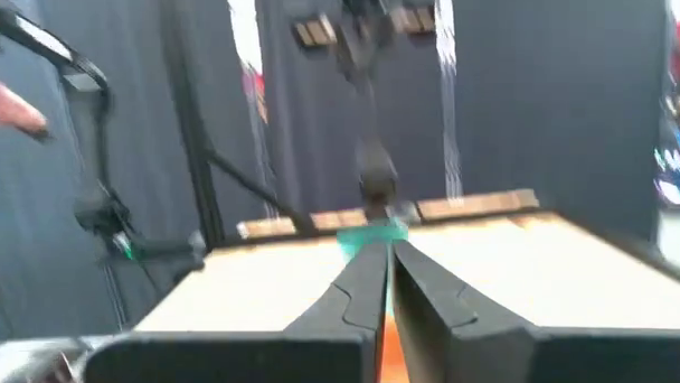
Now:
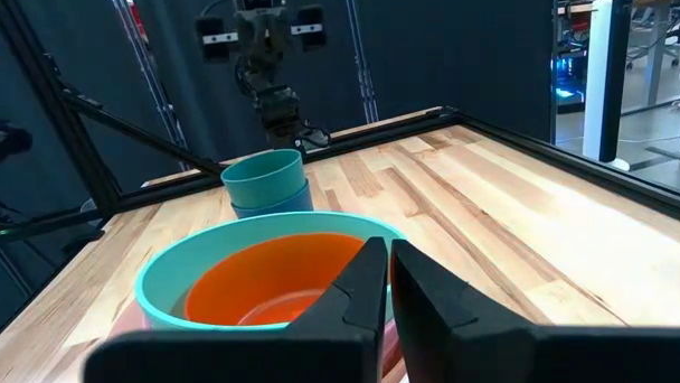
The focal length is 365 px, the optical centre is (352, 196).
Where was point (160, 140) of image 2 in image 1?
[266, 190]
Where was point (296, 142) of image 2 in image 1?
[387, 208]
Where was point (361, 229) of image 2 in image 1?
hidden
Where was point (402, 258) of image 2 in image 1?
on the gripper
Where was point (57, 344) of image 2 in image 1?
hidden
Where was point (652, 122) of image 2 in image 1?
out of view
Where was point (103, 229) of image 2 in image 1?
[204, 261]
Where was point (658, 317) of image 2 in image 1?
out of view
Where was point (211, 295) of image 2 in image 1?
hidden
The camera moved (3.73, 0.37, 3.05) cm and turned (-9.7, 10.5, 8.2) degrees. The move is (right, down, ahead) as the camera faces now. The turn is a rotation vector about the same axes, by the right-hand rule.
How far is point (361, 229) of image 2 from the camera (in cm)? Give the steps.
Same point in image 1: hidden, so can't triangulate
Estimated depth ≈ 25.8 cm
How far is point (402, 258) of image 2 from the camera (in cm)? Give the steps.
Same point in image 1: it moves with the camera, so can't triangulate
Estimated depth ≈ 9.0 cm
